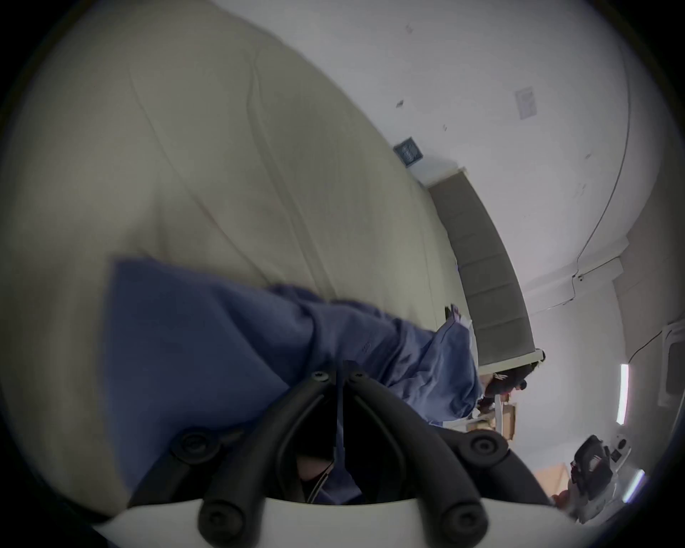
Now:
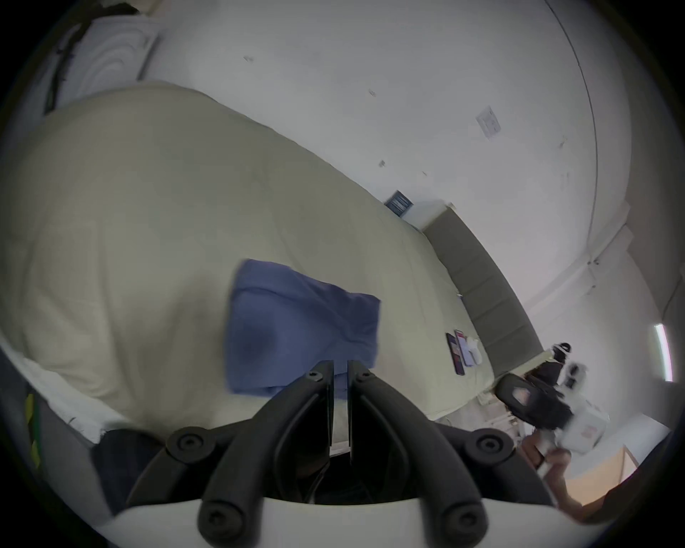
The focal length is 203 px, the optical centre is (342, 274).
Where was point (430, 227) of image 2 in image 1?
[437, 186]
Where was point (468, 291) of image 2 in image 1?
[468, 265]
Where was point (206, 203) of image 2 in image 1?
out of view
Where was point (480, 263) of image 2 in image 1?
[486, 238]
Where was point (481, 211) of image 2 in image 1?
[491, 187]
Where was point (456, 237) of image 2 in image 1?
[463, 203]
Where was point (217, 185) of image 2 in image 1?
out of view
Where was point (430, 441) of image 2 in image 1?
on the gripper
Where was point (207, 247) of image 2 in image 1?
out of view
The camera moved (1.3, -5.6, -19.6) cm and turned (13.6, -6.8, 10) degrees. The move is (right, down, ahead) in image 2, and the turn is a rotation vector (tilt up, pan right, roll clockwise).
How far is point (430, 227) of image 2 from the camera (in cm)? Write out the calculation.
Match in image 1: (437, 186)
Lens distortion: too large to triangulate
Depth ≈ 140.5 cm
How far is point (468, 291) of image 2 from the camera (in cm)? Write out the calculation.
Match in image 1: (468, 265)
Lens distortion: too large to triangulate
Depth ≈ 100.3 cm
